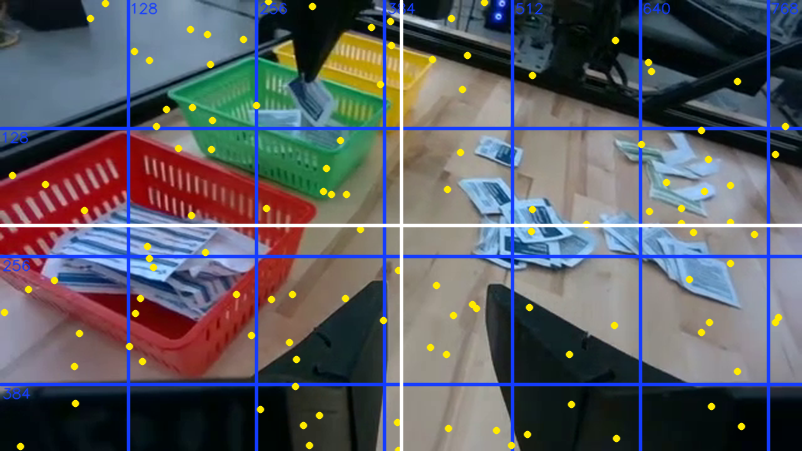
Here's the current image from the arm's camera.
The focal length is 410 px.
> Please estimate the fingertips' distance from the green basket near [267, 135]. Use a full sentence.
The gap between the jaw tips and the green basket near [267, 135] is about 246 mm.
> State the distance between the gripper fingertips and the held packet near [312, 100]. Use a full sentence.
The held packet near [312, 100] sits 269 mm from the gripper's fingertips.
